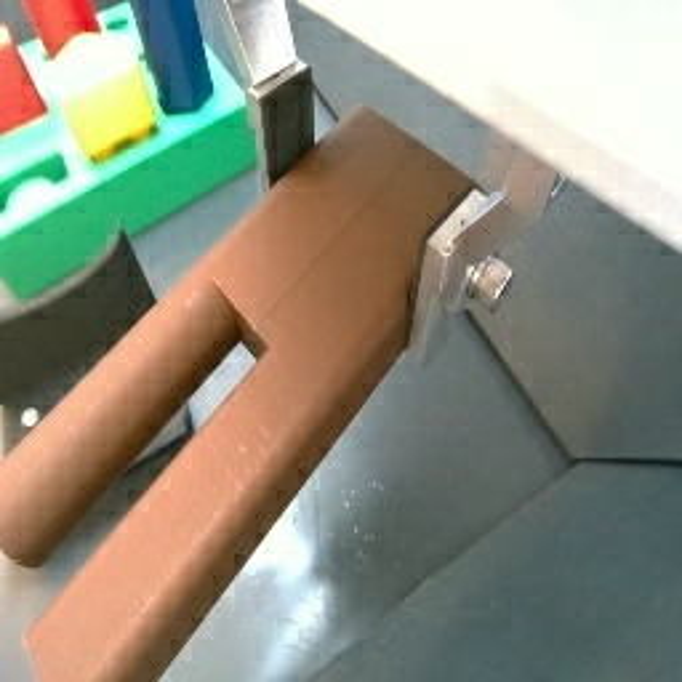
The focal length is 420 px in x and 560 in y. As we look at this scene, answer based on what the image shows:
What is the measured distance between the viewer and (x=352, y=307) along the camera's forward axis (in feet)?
0.40

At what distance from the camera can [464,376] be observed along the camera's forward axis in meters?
0.29

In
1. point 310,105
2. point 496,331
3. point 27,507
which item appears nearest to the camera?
point 27,507

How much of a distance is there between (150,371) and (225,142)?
0.30 m

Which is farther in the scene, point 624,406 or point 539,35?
point 624,406

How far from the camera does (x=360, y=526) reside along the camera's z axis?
252 millimetres

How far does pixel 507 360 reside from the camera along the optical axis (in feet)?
0.93

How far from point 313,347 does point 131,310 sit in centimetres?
23.8

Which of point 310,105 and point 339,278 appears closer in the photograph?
point 339,278

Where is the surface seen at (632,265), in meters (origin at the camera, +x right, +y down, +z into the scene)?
(0.171, -0.033, 0.235)

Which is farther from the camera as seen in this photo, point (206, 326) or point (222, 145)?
point (222, 145)

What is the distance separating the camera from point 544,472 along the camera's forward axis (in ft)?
0.85

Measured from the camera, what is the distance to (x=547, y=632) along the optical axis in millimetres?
177

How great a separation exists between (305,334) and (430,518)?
0.17 metres

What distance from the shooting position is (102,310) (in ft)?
0.96

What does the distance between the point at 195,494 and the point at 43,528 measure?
0.05 m

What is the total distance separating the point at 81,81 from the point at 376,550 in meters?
0.32

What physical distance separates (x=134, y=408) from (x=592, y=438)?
0.25 meters

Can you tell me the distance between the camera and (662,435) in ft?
0.73

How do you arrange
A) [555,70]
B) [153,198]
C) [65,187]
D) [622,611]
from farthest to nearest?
[153,198] → [65,187] → [622,611] → [555,70]

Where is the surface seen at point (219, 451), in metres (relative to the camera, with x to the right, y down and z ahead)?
(-0.029, 0.021, 0.106)

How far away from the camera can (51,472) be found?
0.362 feet

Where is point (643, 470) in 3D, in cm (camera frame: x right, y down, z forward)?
(16.9, 5.3, 22.5)
